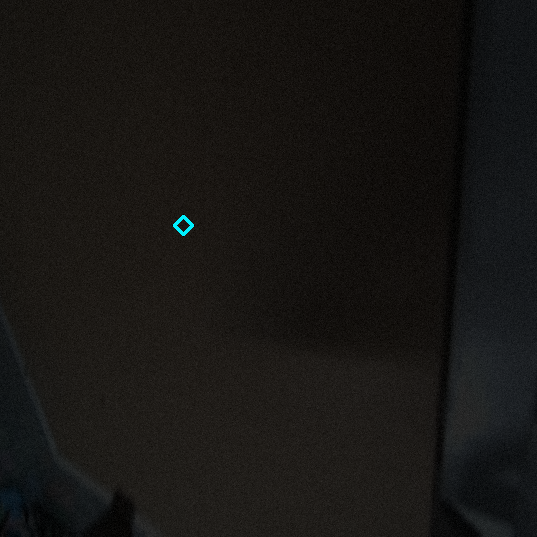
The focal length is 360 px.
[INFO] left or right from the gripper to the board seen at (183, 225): Left
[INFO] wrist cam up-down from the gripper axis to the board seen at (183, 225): 0.054 m up
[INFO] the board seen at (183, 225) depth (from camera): 0.138 m
